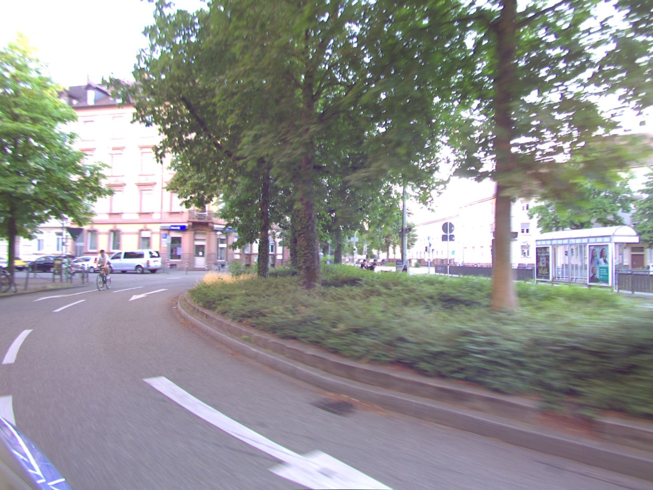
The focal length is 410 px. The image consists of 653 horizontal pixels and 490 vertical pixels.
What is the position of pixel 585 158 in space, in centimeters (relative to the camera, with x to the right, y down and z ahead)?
(413, -134, 629)

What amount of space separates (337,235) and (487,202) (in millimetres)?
42425

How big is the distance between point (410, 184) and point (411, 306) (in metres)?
2.90

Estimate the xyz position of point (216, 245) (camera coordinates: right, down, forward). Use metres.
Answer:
(-10.61, 0.07, 39.83)

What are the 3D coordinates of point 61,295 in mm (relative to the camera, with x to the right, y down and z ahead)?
(-10237, 1906, 16315)

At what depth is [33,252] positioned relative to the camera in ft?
142

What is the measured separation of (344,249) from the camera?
1212 inches

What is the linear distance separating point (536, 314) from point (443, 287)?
3.40 metres

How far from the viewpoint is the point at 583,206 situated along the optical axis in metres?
5.62

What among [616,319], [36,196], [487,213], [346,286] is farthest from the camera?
[487,213]

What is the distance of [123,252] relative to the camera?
35.2 m

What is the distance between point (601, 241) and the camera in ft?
58.1

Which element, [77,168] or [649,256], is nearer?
[77,168]

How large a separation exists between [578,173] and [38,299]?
665 inches

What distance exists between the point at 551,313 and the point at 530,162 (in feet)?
6.80

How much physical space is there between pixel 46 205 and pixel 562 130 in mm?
23673

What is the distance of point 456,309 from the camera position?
7.68 meters

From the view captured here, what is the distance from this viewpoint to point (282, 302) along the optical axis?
362 inches

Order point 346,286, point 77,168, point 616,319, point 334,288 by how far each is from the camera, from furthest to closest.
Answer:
1. point 77,168
2. point 346,286
3. point 334,288
4. point 616,319

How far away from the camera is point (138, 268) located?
35.0 m

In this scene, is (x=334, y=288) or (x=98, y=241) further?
(x=98, y=241)

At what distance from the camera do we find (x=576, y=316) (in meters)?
5.17

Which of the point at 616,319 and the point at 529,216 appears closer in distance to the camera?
the point at 616,319
